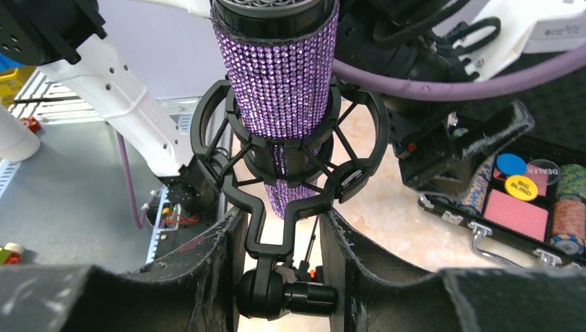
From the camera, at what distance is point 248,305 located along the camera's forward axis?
10.3 cm

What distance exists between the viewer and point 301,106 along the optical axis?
108 mm

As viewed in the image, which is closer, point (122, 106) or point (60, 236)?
point (122, 106)

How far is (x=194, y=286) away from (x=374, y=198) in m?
0.530

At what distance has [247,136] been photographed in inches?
5.06

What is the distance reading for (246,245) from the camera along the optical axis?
0.115 metres

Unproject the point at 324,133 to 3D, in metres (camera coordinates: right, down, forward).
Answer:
(0.013, -0.014, 0.125)

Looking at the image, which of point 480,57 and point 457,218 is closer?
point 480,57

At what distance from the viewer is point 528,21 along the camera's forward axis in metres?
0.183

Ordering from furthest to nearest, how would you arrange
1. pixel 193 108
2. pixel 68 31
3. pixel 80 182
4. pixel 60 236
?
1. pixel 193 108
2. pixel 80 182
3. pixel 60 236
4. pixel 68 31

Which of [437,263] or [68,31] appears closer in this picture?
[68,31]

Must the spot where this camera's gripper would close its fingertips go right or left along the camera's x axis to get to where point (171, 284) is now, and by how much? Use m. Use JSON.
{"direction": "left", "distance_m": 0.016}

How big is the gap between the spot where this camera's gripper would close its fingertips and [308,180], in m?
0.019

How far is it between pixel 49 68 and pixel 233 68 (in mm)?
314

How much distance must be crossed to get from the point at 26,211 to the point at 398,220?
71.8cm

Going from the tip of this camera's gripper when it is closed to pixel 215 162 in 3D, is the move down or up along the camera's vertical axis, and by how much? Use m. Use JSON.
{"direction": "up", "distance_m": 0.023}

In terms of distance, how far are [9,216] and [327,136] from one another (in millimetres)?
737

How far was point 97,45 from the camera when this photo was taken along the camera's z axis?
0.317 meters

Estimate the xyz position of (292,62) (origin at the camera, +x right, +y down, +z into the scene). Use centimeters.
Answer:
(0.0, -3.2, 9.0)

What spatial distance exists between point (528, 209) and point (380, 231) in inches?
9.91

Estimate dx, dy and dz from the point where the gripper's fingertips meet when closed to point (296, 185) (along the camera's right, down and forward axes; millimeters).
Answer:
(6, -12, 3)

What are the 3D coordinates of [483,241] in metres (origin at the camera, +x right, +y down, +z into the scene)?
(0.320, 0.123, 0.498)

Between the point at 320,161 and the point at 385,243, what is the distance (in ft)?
1.378

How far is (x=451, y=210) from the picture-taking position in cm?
49.5

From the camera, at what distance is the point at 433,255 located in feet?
1.614

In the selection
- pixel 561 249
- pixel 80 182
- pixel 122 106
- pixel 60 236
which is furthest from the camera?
pixel 80 182

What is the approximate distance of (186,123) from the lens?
2.297ft
